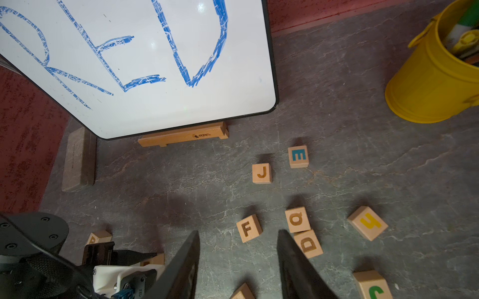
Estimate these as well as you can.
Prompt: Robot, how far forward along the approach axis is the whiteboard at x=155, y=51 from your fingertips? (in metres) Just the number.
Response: 0.201

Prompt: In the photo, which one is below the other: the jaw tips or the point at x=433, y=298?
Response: the point at x=433, y=298

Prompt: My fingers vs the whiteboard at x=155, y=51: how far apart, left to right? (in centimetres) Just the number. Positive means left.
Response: 11.6

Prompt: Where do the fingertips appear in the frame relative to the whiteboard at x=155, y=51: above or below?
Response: below

